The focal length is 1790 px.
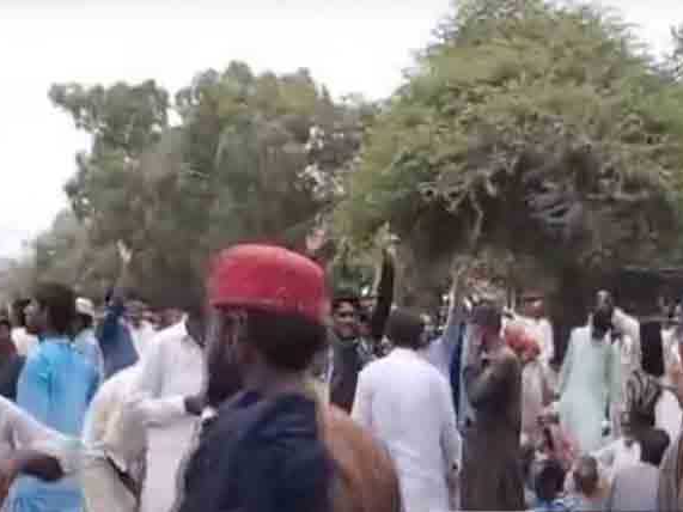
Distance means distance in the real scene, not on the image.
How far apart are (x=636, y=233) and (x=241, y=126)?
28.1 m

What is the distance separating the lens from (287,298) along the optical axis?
11.6 feet

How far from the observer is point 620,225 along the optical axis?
31488mm

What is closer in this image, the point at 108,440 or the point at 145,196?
the point at 108,440

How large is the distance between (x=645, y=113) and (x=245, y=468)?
29.5 meters

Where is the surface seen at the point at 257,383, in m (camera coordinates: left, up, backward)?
(0.17, -0.25, -3.55)

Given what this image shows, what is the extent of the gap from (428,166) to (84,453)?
26.3m

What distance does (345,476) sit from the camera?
148 inches

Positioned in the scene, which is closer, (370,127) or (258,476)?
(258,476)

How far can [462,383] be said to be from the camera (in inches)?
475

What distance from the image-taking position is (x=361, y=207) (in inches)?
1304

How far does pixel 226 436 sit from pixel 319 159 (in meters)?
54.5

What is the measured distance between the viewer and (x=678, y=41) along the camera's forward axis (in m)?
31.6

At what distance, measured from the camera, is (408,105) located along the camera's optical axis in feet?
110

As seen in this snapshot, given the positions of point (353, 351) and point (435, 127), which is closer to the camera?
point (353, 351)

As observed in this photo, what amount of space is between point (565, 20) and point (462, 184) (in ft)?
15.1

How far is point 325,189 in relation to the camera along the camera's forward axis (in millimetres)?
56873

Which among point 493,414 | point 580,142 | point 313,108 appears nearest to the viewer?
point 493,414

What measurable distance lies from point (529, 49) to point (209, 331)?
30.2 m

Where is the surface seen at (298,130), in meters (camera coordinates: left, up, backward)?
(1.39, 4.04, -57.93)

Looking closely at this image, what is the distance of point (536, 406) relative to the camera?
526 inches

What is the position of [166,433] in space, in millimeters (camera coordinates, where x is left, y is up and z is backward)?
(737, -750, -7561)

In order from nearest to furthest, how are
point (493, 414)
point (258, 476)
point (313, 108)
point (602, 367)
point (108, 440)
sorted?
1. point (258, 476)
2. point (108, 440)
3. point (493, 414)
4. point (602, 367)
5. point (313, 108)
